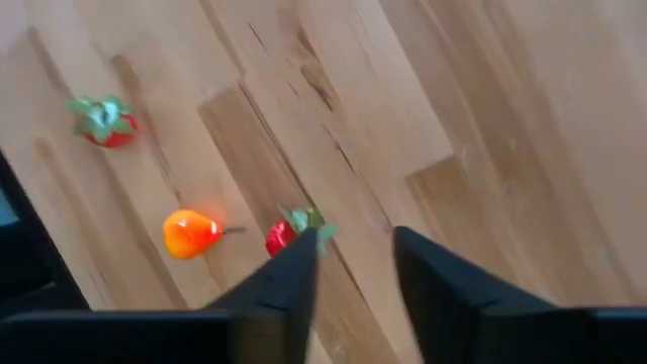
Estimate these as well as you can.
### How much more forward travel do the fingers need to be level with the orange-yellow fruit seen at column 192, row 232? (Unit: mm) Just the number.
85

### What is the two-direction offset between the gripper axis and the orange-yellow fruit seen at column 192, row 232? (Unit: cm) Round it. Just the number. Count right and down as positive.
-10, 5

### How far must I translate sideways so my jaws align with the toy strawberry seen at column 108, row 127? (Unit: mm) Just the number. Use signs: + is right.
-149

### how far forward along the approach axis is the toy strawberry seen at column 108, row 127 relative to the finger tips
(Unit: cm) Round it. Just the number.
11

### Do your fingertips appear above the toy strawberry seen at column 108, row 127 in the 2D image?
no

